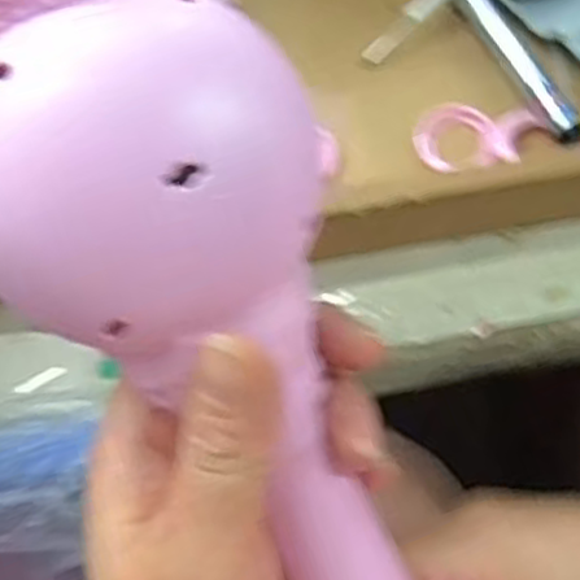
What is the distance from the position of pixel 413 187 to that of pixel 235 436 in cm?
22.4

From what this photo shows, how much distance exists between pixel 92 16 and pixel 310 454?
0.398 feet

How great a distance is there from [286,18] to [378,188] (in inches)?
4.07

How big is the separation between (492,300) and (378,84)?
11.8cm

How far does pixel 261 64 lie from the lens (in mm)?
218

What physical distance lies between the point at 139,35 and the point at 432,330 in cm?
23.4

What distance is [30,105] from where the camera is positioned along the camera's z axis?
197 mm

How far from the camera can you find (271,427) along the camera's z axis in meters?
0.216

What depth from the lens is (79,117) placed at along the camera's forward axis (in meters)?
0.197

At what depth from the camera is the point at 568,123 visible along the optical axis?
395 mm

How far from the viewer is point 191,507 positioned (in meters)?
0.214

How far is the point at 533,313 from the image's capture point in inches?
15.47

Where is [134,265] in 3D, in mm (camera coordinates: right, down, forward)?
(-34, -6, 203)

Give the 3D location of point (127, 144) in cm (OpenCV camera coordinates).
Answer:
(-3.5, -3.2, 19.8)

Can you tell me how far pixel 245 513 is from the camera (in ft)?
0.701

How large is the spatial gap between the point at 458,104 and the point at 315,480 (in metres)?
0.235

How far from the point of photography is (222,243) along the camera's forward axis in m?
0.206

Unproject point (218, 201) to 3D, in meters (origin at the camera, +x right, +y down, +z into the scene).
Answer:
(-0.016, -0.020, 0.202)
